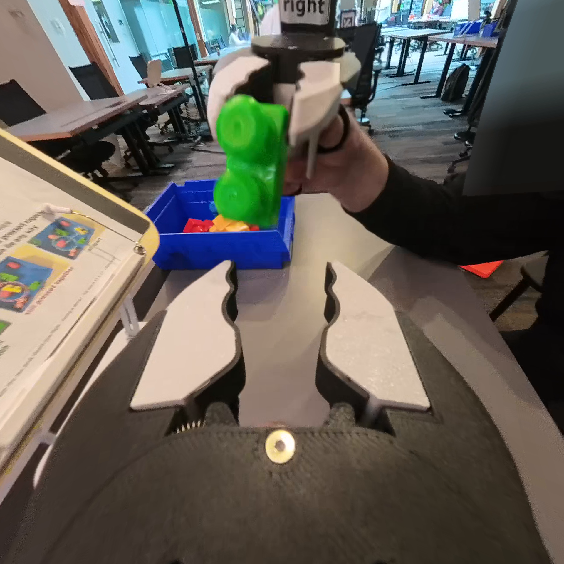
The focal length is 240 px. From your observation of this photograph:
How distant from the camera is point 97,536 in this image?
0.038 meters

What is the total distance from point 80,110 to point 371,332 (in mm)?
3104

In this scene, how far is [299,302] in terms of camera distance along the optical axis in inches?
16.32

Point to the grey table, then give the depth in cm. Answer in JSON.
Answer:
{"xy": [335, 226], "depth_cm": 55.5}

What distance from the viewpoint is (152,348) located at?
0.075 metres

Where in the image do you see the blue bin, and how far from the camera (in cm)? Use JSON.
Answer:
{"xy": [219, 247], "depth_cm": 43.1}

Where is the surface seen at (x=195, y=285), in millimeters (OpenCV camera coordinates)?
(-38, 2, 104)

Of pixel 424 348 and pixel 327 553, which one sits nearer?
pixel 327 553

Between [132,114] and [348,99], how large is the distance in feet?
6.779

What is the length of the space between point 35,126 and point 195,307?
2.764 metres

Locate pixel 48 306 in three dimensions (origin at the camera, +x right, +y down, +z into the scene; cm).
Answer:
(-20.0, 2.1, 20.3)

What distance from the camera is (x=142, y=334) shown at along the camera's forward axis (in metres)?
0.080

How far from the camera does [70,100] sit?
494.0 centimetres

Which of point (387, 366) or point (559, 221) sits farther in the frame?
point (559, 221)

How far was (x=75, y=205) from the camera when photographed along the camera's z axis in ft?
0.851

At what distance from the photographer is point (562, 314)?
26.8 centimetres

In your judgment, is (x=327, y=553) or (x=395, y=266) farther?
(x=395, y=266)

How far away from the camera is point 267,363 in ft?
1.132

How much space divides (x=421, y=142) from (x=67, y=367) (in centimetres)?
363.1
